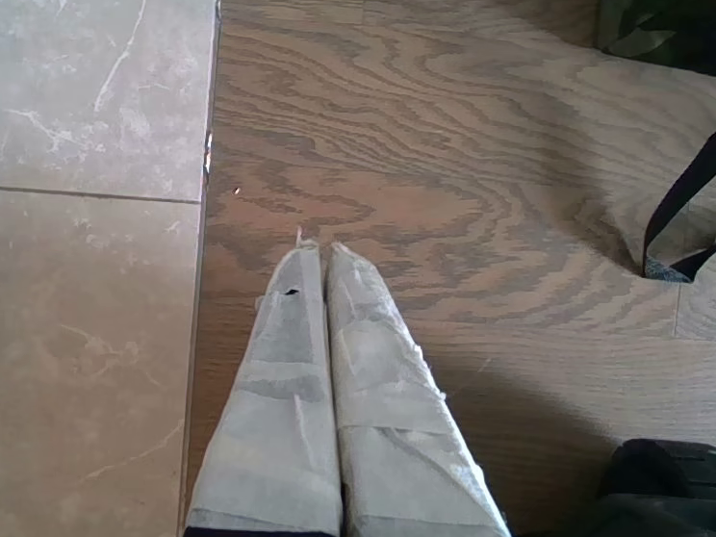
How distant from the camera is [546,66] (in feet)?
1.95

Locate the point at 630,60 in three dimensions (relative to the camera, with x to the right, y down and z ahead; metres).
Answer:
(0.242, -0.186, 0.603)

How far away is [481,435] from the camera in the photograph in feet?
1.93

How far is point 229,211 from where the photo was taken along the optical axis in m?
0.56

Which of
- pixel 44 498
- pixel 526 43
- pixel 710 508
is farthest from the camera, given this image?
pixel 526 43

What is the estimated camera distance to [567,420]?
0.60m

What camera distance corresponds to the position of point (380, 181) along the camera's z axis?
1.885ft

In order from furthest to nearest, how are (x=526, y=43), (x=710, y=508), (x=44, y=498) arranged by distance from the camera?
1. (x=526, y=43)
2. (x=44, y=498)
3. (x=710, y=508)

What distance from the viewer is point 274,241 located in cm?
56.2

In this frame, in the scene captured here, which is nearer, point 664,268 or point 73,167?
point 73,167

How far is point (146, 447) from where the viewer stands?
540 mm

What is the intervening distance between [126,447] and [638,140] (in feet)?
1.78

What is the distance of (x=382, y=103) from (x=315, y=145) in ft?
0.23

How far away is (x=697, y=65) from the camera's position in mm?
596

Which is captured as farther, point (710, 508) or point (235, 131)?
point (235, 131)

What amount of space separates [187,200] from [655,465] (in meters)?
0.45

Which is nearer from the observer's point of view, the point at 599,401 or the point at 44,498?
the point at 44,498

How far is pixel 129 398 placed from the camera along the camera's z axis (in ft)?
1.77

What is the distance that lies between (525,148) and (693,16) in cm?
15.0

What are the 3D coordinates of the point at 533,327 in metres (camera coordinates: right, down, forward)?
(0.159, 0.055, 0.593)

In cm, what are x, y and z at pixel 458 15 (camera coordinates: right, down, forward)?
(8.8, -22.7, 58.4)

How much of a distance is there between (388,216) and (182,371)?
236 mm

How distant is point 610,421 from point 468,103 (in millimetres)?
321
